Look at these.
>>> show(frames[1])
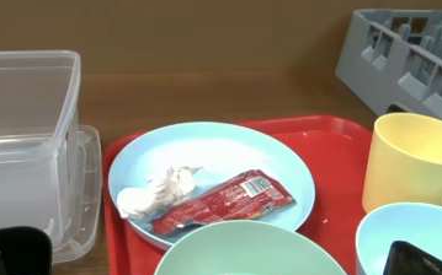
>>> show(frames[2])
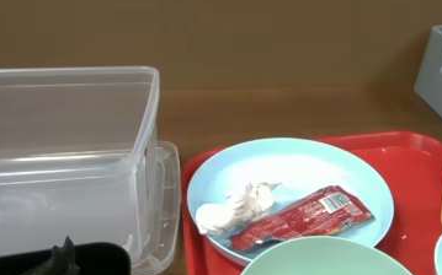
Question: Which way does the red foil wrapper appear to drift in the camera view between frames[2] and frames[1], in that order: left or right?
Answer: left

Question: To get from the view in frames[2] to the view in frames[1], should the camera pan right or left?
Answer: right

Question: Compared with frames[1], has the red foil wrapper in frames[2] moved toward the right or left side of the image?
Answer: right

